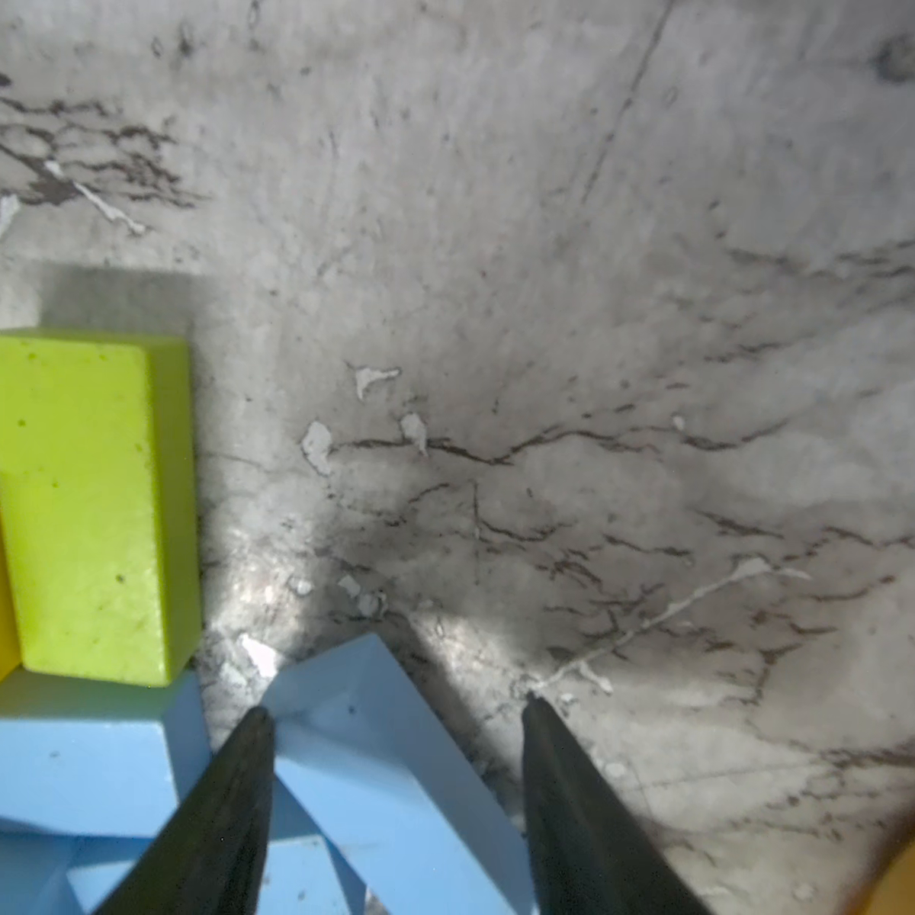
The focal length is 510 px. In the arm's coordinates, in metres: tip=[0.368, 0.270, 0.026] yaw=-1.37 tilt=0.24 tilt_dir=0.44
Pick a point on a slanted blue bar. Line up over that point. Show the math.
Slanted blue bar: at (383, 768)
Where the gripper would land: (404, 736)
Error right in the image ≈ -0.004 m
Error up in the image ≈ -0.003 m
Image right, in the arm's axes = (cos(yaw), sin(yaw)) = (cos(-1.37), sin(-1.37)) = (0.199, -0.980)
Image up, in the arm's axes = (-sin(yaw), cos(yaw)) = (0.980, 0.199)
Move = error right × image right + error up × image up = -0.004 × (0.199, -0.980) + (-0.003) × (0.980, 0.199) = (-0.004, 0.003) m
New position = tip + move = (0.368, 0.270) + (-0.004, 0.003) = (0.364, 0.273) m
Distance to move = √((-0.004)² + 0.003²) = 0.005 m
Lined up already (within 0.02 m)? 0.005 < 0.02, so yes
